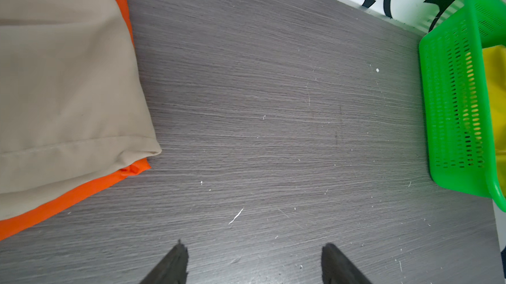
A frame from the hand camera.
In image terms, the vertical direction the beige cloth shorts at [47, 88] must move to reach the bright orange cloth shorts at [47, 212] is down.
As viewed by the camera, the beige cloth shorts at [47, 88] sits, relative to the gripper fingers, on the left.
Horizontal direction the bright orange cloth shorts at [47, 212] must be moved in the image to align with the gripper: right.
